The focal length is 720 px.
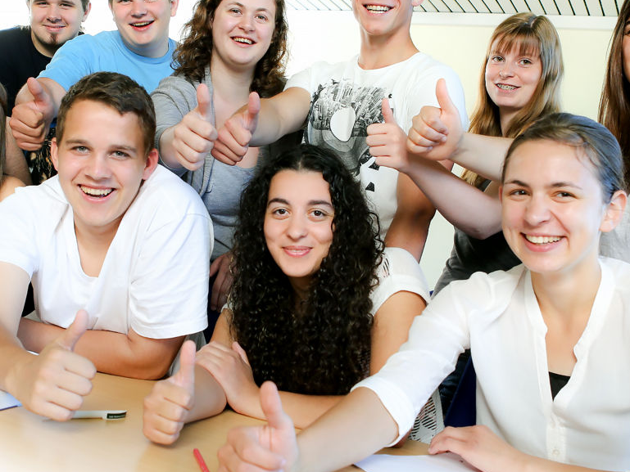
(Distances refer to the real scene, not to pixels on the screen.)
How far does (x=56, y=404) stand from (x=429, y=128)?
3.10 ft

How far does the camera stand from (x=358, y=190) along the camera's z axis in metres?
1.82

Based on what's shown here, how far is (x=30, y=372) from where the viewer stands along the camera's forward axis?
1249mm

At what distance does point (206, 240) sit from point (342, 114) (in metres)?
0.57

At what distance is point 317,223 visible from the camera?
1780 mm

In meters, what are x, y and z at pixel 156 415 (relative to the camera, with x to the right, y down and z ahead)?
(-0.26, 0.30, 1.19)

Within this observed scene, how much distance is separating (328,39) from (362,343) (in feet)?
19.2

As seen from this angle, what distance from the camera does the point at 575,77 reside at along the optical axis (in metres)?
6.21

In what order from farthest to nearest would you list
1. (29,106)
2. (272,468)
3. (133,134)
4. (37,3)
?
1. (37,3)
2. (29,106)
3. (133,134)
4. (272,468)

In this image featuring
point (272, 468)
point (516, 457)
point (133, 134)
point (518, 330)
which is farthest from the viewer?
point (133, 134)

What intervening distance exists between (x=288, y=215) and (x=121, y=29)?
3.88 ft

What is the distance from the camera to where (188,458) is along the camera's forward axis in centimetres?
118

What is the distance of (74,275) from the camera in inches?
70.5

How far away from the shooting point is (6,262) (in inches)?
66.3

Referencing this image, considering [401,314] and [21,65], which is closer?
[401,314]

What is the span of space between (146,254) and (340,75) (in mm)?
825

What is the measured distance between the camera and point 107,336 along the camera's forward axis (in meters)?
1.71

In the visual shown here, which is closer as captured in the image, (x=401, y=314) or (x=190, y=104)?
(x=401, y=314)

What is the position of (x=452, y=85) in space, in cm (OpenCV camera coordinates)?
(38, -42, 201)

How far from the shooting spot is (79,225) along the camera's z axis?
5.89ft

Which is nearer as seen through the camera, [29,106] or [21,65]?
[29,106]

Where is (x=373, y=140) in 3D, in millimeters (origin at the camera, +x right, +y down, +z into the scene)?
(133, -220, 1660)

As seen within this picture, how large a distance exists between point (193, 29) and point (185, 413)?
4.62 ft
